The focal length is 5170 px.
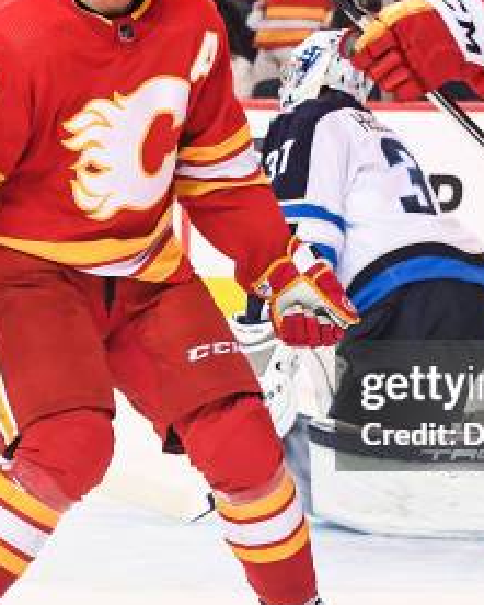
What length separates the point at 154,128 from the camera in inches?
271

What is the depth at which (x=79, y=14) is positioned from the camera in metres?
6.83

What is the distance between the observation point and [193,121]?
23.1 feet

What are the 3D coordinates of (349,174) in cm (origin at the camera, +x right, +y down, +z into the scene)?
(19, -23, 937)

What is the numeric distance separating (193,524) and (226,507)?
8.36 ft

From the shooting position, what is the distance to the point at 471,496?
9324 mm

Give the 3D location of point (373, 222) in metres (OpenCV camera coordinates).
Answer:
(0.24, -0.14, 9.36)

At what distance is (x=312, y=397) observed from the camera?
9.51m

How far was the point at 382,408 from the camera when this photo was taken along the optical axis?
935cm

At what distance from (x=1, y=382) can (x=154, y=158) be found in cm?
38

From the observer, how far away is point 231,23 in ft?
50.1

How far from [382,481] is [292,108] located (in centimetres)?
71

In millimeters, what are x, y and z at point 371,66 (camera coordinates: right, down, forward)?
(138, -252, 5525)

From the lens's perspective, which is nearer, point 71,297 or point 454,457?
point 71,297

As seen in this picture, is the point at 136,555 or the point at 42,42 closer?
the point at 42,42

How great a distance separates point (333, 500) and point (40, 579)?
1015 mm

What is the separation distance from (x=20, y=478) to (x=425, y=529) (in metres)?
2.70

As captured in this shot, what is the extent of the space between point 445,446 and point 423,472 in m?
0.06

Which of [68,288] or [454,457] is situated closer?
[68,288]

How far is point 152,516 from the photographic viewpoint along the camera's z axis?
968 centimetres

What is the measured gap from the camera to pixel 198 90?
23.0 ft
